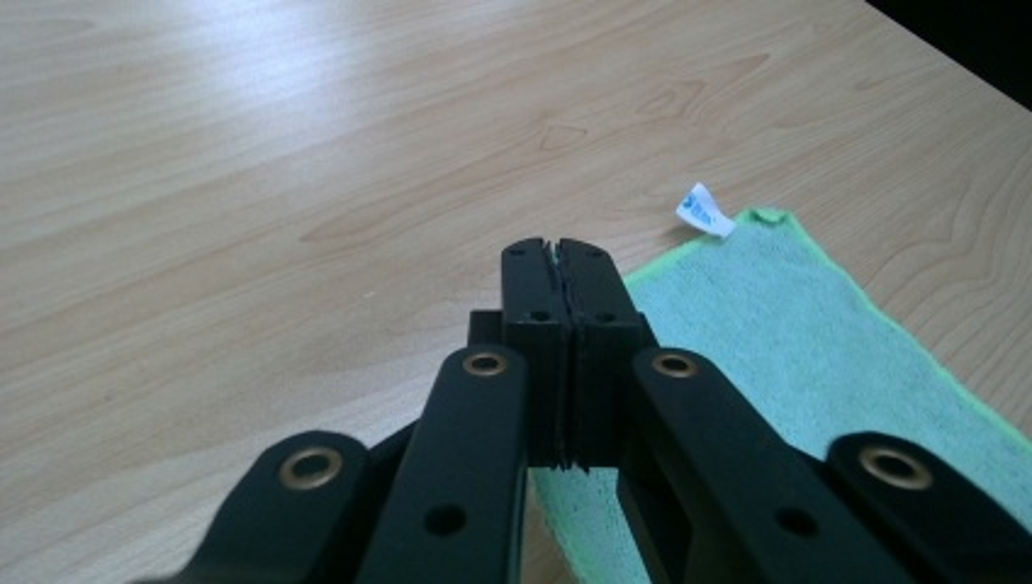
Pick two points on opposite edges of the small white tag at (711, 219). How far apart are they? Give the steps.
Real size ≈ 2.9 cm
Endpoints: (686, 194), (727, 235)
Size in pixels = √((727 − 686)² + (235 − 194)²) = 58 px
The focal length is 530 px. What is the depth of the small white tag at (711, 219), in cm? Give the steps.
Distance from the camera = focal length × real size / size in pixels = 530 × 2.9 / 58 = 26.5 cm
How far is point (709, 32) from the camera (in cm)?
36.0
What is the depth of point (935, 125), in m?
0.349
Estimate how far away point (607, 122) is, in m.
0.290
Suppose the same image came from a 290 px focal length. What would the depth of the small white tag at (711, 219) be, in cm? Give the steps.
Distance from the camera = focal length × real size / size in pixels = 290 × 2.9 / 58 = 14.5 cm
